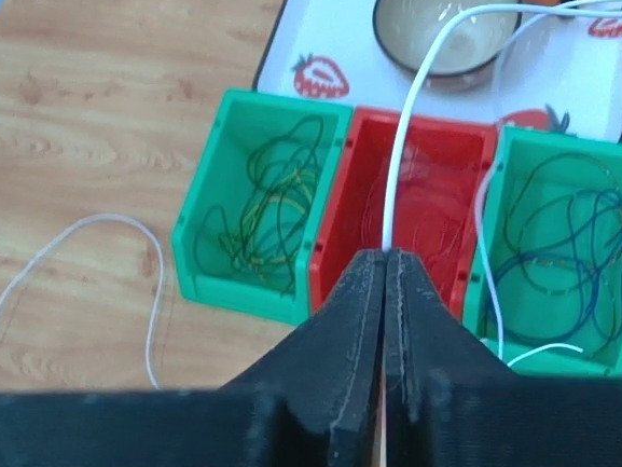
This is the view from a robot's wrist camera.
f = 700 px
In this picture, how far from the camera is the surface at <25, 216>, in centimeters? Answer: 72.9 cm
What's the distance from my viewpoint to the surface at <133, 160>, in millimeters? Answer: 715 mm
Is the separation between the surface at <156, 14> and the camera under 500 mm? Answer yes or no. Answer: No
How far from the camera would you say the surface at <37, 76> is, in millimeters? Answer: 789 mm
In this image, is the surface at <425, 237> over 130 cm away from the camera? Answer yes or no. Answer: No
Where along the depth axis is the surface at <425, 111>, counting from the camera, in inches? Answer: 24.9 in
